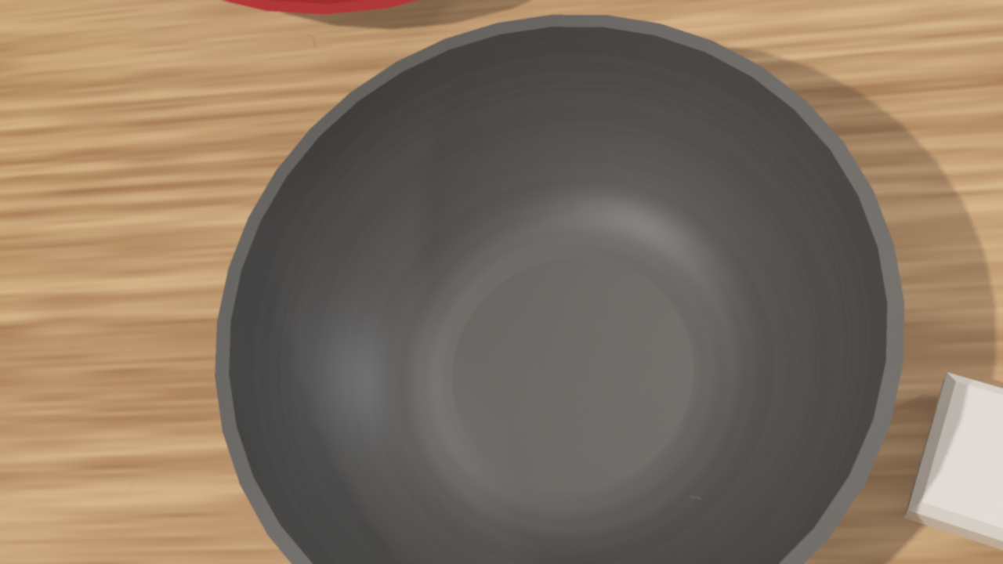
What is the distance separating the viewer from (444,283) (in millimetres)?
294

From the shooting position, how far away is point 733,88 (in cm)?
26.2

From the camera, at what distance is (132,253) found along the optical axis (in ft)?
1.047

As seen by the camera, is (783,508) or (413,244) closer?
(783,508)

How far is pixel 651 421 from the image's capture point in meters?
0.274

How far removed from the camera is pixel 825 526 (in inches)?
8.73

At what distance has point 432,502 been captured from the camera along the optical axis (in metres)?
0.272

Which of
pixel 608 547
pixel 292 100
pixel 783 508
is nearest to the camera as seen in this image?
pixel 783 508

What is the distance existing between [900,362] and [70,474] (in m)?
0.191

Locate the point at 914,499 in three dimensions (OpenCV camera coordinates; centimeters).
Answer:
(8.2, 4.3, 25.1)

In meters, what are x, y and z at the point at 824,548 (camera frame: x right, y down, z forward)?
(0.067, 0.055, 0.261)

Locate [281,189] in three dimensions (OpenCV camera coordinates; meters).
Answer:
(-0.047, -0.020, 0.268)

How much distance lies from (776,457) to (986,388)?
0.045 meters

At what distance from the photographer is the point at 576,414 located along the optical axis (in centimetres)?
27.8

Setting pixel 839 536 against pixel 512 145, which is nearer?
pixel 839 536

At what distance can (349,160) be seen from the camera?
0.278 metres

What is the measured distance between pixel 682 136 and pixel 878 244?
0.183ft

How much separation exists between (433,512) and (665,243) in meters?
0.079

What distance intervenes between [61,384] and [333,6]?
0.113 metres

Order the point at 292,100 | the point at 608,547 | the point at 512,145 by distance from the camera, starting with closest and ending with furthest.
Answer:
the point at 608,547, the point at 512,145, the point at 292,100

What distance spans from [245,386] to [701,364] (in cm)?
9.8

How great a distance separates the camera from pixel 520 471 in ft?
0.904
